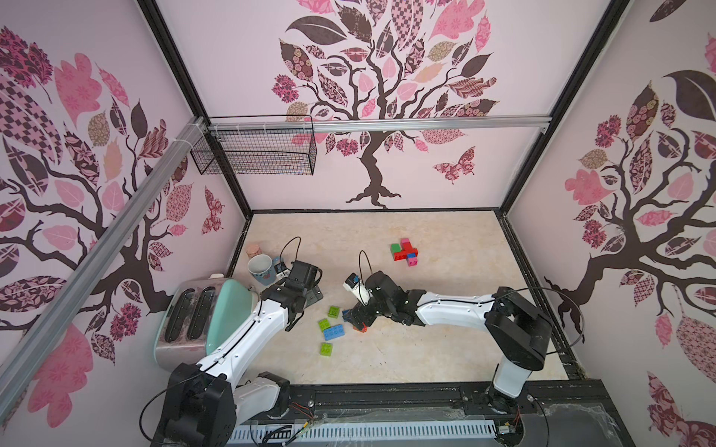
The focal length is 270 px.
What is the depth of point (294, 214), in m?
1.23
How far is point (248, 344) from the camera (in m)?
0.47
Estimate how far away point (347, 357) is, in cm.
84.0
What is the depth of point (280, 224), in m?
1.19
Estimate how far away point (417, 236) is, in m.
1.15
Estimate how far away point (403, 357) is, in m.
0.84
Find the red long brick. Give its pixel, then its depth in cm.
(398, 256), 105.6 cm
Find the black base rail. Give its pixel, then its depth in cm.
(331, 402), 76.5 cm
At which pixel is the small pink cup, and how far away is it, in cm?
(252, 250), 95.6 cm
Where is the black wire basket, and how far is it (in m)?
(220, 152), 1.000 m
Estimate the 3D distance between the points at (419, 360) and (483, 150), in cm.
82.7
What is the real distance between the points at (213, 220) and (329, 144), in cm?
52.0
